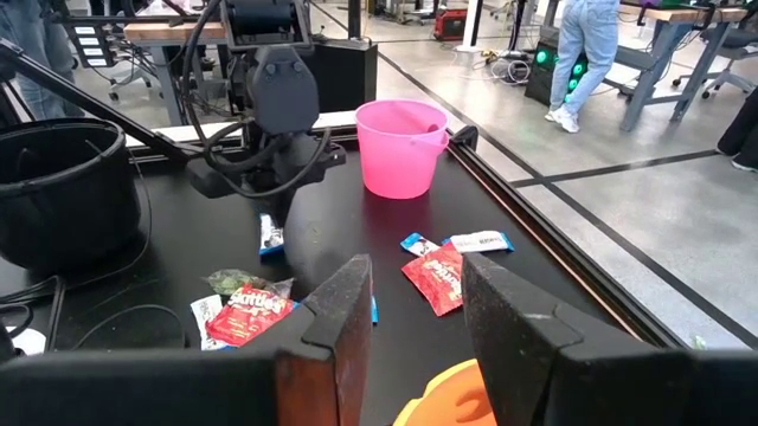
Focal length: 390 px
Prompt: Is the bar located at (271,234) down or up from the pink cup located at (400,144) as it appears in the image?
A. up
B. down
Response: B.

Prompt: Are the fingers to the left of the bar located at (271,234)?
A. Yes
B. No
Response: B.

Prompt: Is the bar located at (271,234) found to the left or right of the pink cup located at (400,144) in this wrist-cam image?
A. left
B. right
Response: A.

